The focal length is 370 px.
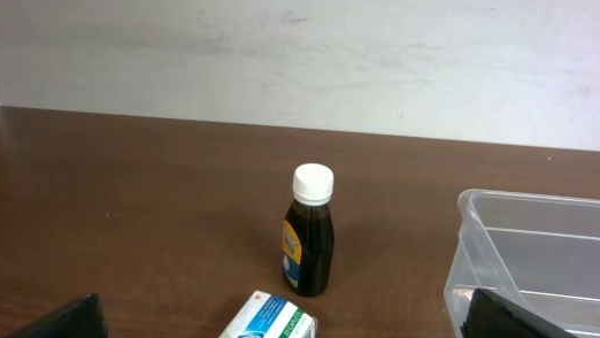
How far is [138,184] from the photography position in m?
0.453

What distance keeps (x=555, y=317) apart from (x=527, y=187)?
0.234 m

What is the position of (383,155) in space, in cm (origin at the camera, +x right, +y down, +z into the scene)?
(12.4, -2.0, 56.4)

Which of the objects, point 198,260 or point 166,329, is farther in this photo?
point 198,260

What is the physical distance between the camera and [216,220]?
15.84 inches

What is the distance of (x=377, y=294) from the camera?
0.323 m

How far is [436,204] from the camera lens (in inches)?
18.02

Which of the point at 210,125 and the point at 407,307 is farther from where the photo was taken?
the point at 210,125

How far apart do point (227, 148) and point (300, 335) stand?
1.151 feet

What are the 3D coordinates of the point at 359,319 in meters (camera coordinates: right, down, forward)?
(0.048, 0.122, 0.300)

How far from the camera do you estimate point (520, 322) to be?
0.248 ft

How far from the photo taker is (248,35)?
1.865 feet

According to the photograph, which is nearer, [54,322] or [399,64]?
[54,322]

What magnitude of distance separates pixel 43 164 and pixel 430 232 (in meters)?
0.493

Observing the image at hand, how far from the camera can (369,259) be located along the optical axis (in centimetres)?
36.3

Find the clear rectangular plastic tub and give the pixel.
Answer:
(486, 247)

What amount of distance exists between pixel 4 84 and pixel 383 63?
0.644 metres

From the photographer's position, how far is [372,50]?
569 millimetres
